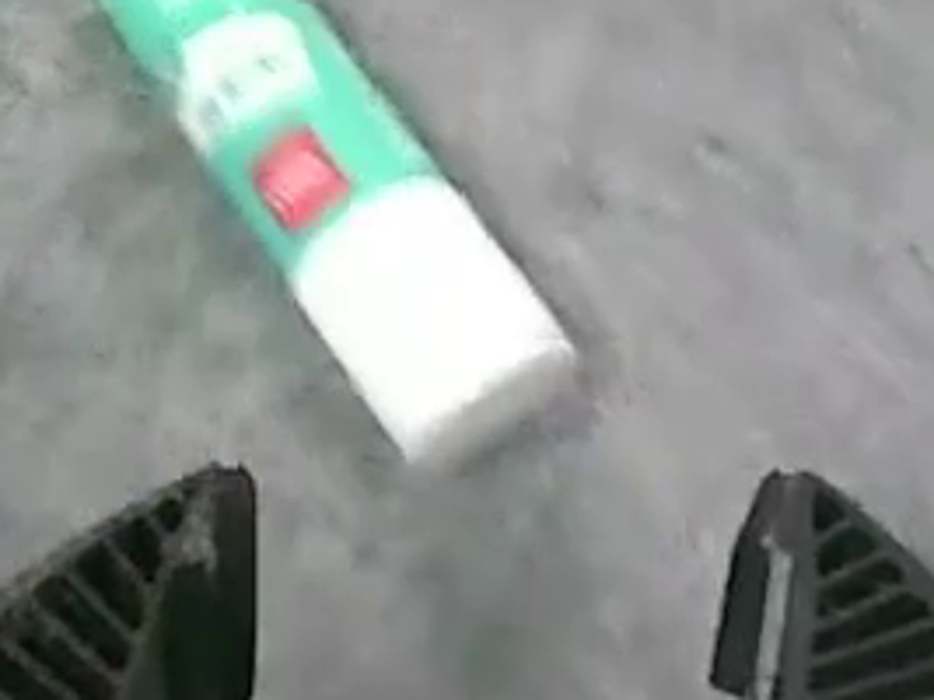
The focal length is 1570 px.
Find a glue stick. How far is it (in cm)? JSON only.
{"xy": [299, 176], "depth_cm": 16.0}
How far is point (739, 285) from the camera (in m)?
0.174
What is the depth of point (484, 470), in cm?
16.3
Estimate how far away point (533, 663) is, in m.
0.154
